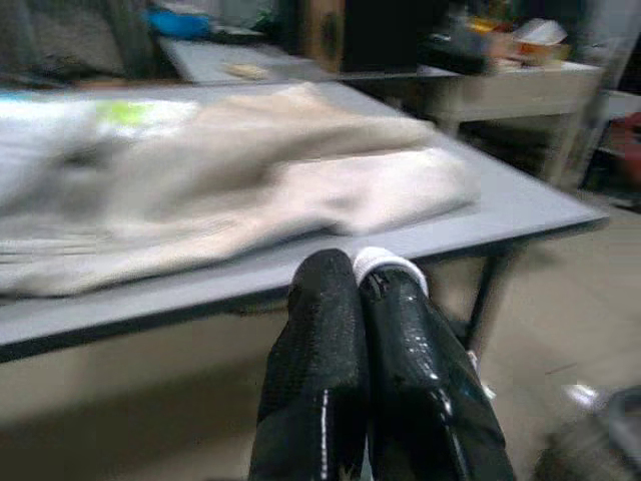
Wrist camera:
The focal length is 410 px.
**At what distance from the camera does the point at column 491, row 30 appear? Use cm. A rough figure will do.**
Its depth is about 110 centimetres.

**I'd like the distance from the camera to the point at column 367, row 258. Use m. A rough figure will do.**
I'd say 0.09 metres.

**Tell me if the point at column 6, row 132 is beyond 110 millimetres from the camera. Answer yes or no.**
yes

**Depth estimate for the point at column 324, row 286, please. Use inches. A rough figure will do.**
Maybe 3 inches.

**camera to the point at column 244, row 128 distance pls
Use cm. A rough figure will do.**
Maybe 38 centimetres.

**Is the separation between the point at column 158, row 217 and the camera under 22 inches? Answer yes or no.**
yes

